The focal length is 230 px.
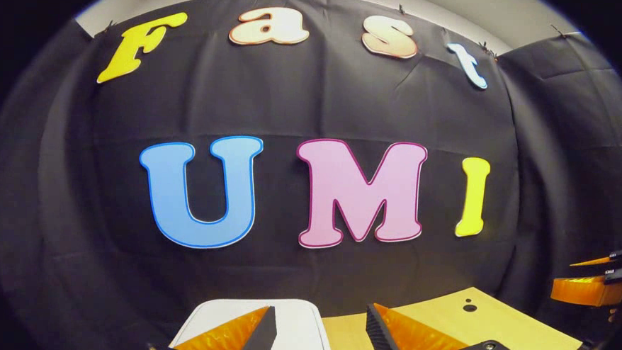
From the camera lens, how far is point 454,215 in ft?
1.974

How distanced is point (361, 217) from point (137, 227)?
0.645 m

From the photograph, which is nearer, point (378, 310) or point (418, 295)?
point (378, 310)

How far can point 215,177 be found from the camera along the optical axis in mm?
531

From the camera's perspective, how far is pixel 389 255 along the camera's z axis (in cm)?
59.5

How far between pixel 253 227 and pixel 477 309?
32.59 inches

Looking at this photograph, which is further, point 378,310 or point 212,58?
point 212,58

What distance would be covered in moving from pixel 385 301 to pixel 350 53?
2.981 ft

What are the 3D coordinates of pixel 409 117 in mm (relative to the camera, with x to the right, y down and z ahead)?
(278, -197, 590)

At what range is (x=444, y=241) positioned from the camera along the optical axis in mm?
607

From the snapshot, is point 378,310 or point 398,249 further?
point 398,249

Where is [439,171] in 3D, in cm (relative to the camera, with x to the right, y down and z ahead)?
(37.6, -2.2, 59.2)

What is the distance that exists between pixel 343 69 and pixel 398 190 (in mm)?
415

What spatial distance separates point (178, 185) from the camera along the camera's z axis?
0.510 m

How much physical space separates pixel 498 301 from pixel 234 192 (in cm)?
101.8

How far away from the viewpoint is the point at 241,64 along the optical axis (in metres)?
0.554

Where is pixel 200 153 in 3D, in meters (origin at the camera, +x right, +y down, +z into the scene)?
(-0.281, -0.070, 0.528)

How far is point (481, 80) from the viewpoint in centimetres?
63.6

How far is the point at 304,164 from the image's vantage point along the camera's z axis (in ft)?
1.843

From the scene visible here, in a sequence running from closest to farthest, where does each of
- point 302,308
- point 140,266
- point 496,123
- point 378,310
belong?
1. point 378,310
2. point 302,308
3. point 140,266
4. point 496,123

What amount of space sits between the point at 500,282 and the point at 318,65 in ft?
3.994

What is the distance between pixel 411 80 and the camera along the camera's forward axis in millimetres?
599

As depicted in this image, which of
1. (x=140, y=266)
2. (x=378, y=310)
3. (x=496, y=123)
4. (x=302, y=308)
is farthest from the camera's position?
(x=496, y=123)
